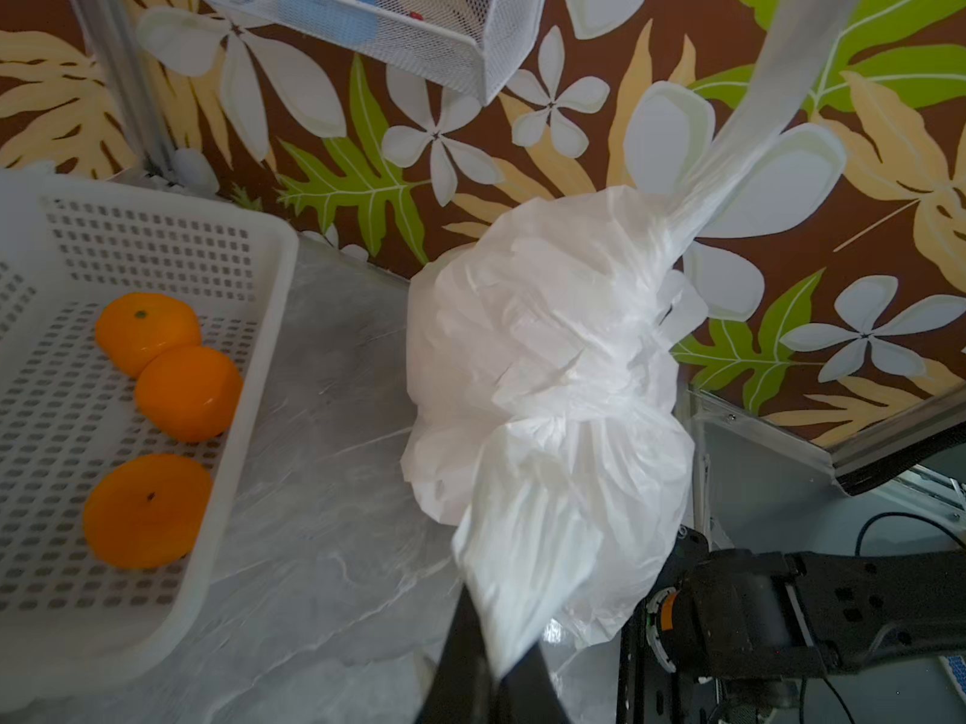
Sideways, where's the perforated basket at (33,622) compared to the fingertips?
Roughly 12.0 inches to the left.

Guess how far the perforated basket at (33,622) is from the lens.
10.7 inches.

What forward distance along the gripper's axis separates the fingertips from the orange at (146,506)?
Still 5.6 inches.

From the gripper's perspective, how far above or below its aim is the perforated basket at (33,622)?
Estimate: 7.2 inches down.

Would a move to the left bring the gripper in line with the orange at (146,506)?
yes

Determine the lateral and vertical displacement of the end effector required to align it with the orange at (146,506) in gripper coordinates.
Move the gripper 9.2 inches to the left and 4.8 inches down.

